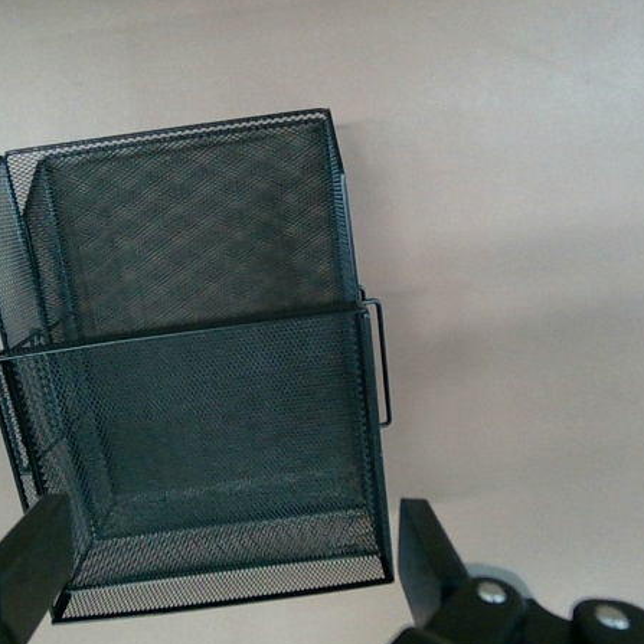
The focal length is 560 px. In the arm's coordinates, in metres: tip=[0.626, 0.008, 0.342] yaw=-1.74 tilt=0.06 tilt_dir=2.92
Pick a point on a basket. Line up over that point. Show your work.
Basket: pixel (186, 379)
Going straight down, the gripper lands at: (262, 310)
Error right in the image ≈ -0.071 m
Error up in the image ≈ -0.065 m
Image right, in the arm's axes = (cos(yaw), sin(yaw)) = (cos(-1.74), sin(-1.74)) = (-0.168, -0.986)
Image up, in the arm's axes = (-sin(yaw), cos(yaw)) = (0.986, -0.168)
Move = error right * image right + error up * image up = -0.071 * (-0.168, -0.986) + (-0.065) * (0.986, -0.168) = (-0.052, 0.081) m
Goal = tip + move = (0.626, 0.008) + (-0.052, 0.081) = (0.574, 0.089) m
Length of the move = sqrt((-0.052)^2 + 0.081^2) = 0.096 m
Lined up already (within 0.02 m)? 0.096 >= 0.02, so no
